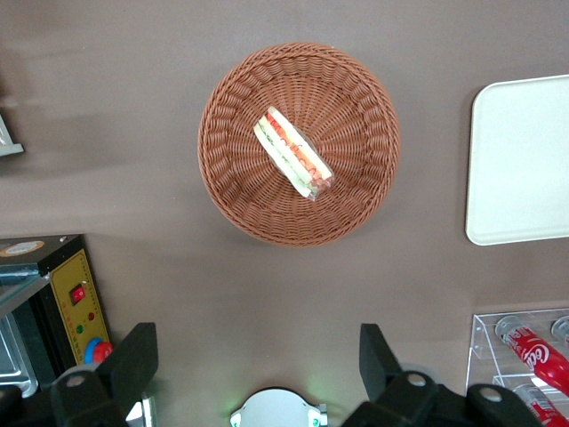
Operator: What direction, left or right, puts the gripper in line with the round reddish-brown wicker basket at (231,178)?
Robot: left
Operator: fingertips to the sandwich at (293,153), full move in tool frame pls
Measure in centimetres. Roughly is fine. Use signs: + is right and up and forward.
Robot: [+2, +9, +32]
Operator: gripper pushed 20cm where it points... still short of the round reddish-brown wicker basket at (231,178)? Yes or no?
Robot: yes
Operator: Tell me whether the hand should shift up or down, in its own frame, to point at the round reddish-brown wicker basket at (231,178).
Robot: up
